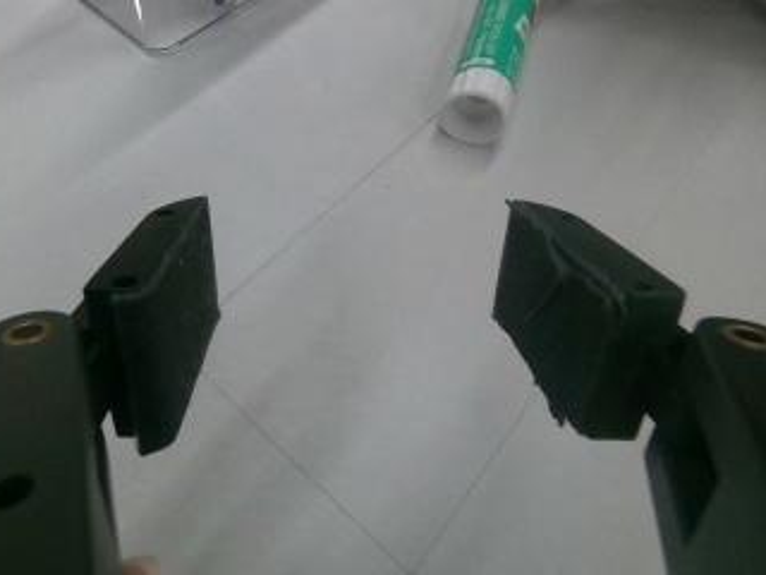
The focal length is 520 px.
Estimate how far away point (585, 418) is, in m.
0.086
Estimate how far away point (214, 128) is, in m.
0.196
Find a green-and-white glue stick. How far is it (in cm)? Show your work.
Location: (479, 101)
Endpoints: (460, 57), (516, 77)
Span in pixels = sqrt((516 - 460)^2 + (77 - 57)^2) = 59 px
Real span: about 2.3 cm
Distance = focal length * real span / span in pixels = 520 * 2.3 / 59 = 20.3 cm
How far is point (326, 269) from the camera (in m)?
0.176
